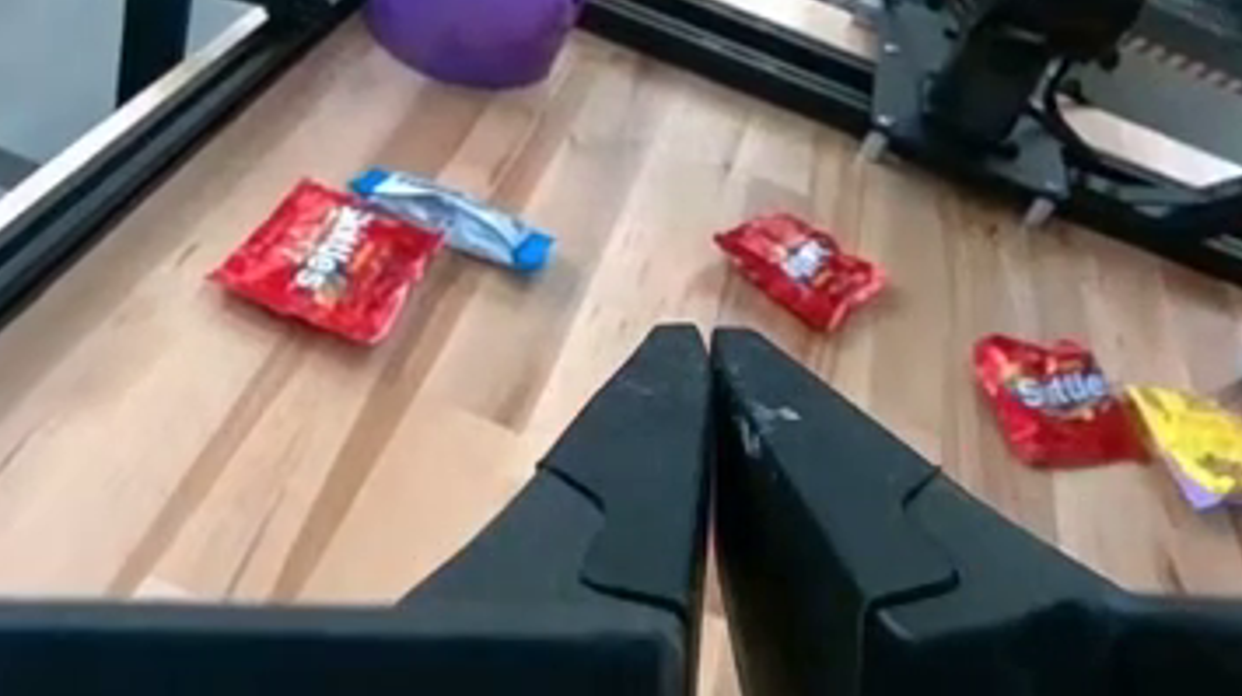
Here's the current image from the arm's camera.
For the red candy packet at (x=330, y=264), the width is 0.067 m.
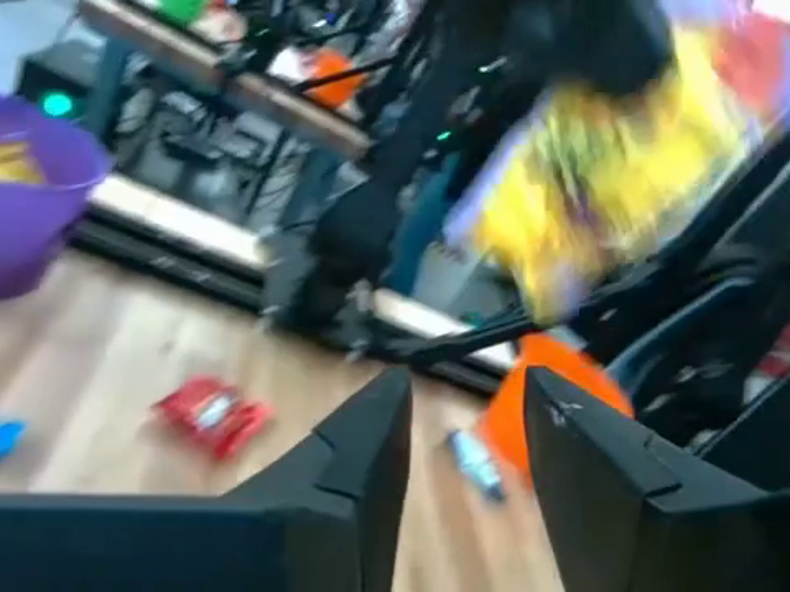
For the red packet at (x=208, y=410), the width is 0.070 m.
